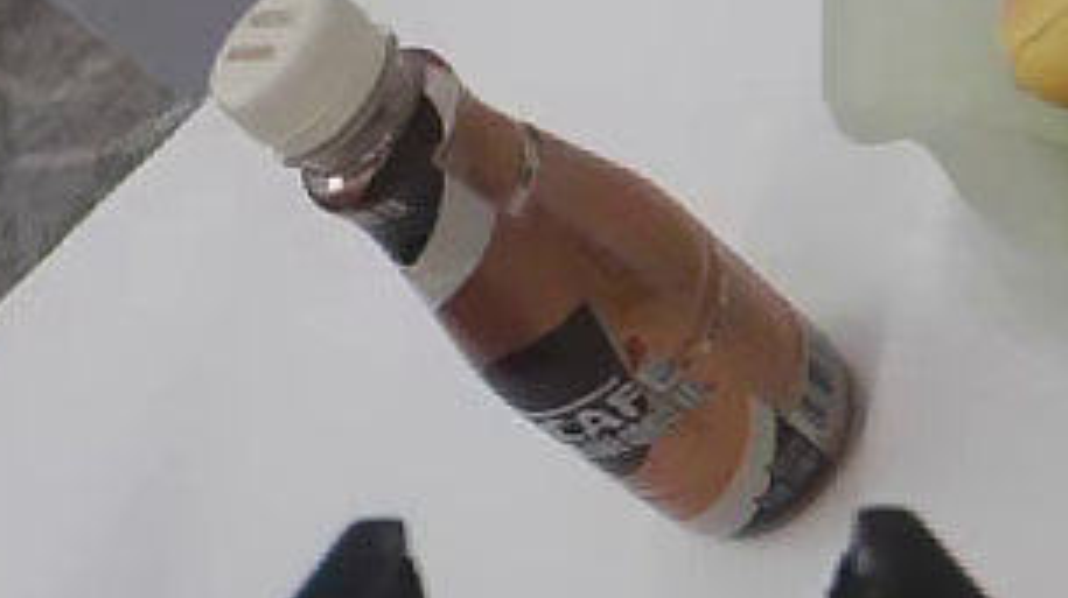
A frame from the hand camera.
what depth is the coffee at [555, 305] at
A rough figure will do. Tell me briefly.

From where the picture was taken, the coffee at [555, 305] is about 0.35 m away.

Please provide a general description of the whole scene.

A brown bottle with a white cap appears diagonally on a white surface. A pale green, translucent container with something yellow in it is partly visible at the upper right, and a mottled grey area lies beyond the surface at the left. The dark tips of a gripper extend into view from the bottom edge.

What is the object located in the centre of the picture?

It is a bottled coffee drink with a brown and black label and a white cap.

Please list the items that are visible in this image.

Bottle, pale green container, yellow object, white surface, two dark gripper tips.

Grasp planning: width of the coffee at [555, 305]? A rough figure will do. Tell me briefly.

The physical width of the coffee at [555, 305] comes out to 0.05 m.

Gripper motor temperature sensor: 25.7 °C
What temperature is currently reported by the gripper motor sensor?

The gripper motor sensor reports a temperature of 25.7 °C.

